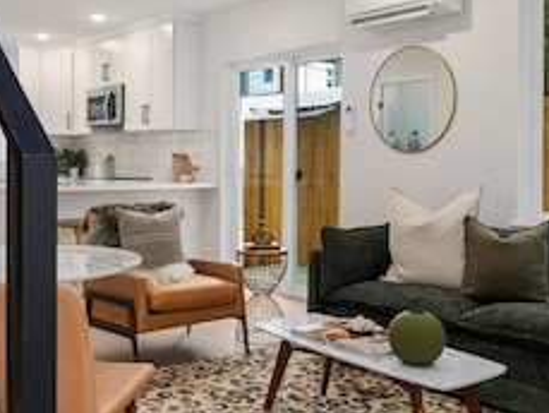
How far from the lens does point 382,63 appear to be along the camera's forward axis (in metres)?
4.86

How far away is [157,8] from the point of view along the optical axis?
6143mm

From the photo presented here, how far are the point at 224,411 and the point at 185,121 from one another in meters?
3.64

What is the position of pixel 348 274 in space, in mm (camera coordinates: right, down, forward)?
(433, 391, 4152)

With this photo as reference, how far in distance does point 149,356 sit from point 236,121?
2723 millimetres

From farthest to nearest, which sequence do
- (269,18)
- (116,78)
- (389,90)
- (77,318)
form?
(116,78) → (269,18) → (389,90) → (77,318)

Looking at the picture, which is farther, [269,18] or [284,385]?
[269,18]

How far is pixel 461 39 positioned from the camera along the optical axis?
435 centimetres

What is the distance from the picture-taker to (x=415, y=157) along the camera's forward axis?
15.4 feet

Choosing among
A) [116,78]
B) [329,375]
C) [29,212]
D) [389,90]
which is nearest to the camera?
[29,212]

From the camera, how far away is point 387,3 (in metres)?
4.49

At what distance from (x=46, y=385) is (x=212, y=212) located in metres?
5.45

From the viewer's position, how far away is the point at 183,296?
400 cm

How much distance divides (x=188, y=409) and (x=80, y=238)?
221 cm

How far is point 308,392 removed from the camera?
355 cm

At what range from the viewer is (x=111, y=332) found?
438 cm

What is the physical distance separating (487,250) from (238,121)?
3.20 meters

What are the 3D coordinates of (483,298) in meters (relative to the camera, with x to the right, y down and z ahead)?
(1.06, 0.46, 3.63)

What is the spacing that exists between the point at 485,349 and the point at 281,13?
332 centimetres

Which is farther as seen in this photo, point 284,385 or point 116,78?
point 116,78

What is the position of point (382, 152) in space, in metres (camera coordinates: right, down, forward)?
(0.76, -0.40, 4.93)

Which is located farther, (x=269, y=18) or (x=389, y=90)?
(x=269, y=18)

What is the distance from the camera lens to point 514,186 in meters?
4.12
